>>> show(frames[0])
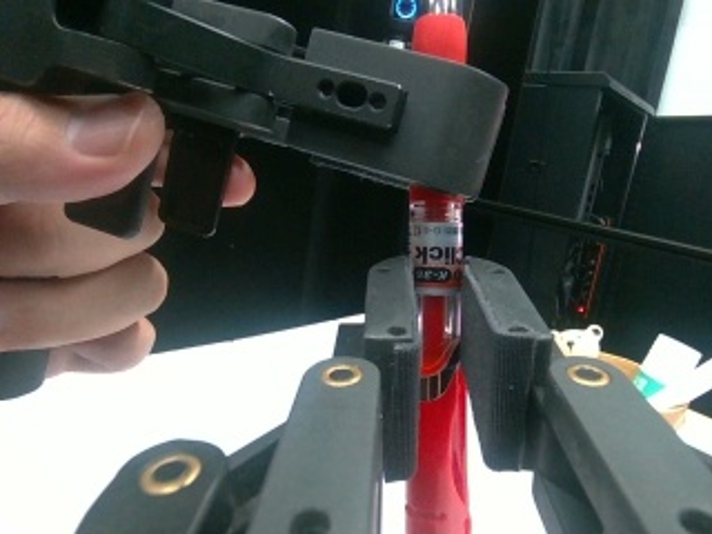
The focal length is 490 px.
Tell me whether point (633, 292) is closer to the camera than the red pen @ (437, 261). nope
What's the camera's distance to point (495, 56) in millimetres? Around 1335 millimetres.
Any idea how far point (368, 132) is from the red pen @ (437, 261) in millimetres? Looks like 41 millimetres.
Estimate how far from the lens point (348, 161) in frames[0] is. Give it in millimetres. Its depth is about 84 millimetres.
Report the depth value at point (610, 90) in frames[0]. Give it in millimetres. 1426 millimetres from the camera.
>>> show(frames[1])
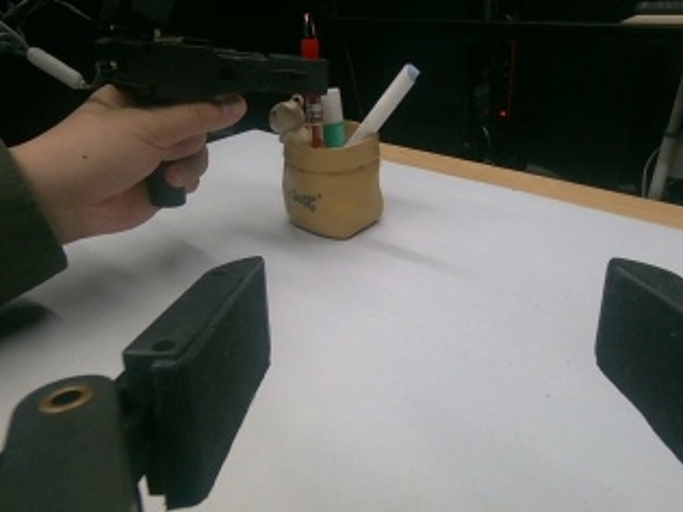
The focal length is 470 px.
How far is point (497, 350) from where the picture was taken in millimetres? Maybe 258 millimetres.
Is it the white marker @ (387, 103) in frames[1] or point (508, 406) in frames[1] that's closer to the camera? Point (508, 406) in frames[1] is nearer.
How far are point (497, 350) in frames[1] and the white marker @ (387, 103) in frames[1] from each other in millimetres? Roughly 192 millimetres in a straight line.
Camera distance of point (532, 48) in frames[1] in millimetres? Its depth is about 1852 millimetres.
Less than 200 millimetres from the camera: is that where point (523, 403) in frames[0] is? yep
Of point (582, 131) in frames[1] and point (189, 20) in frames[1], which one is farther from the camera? Point (582, 131) in frames[1] is further away.
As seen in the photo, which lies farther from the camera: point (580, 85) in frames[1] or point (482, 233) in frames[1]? Point (580, 85) in frames[1] sits farther back.
